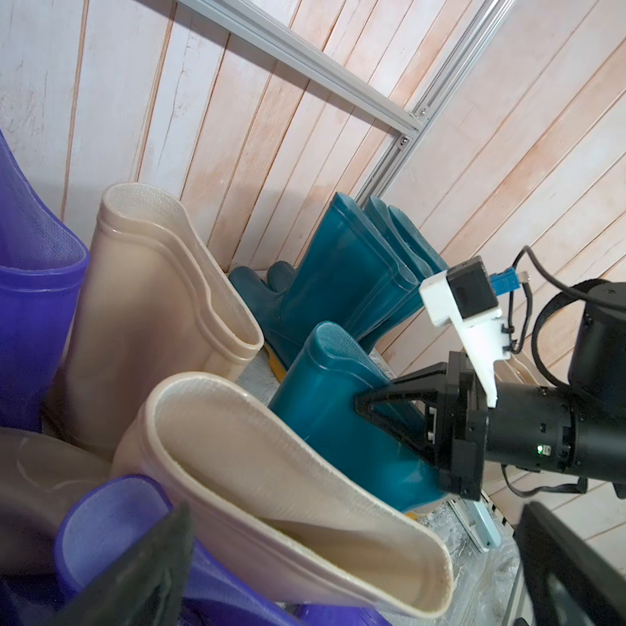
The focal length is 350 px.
left or right the beige boot at <164, 320> ... left
the blue boot at <331, 372> lateral offset from jaws (cm; count right as positive) ... -1.8
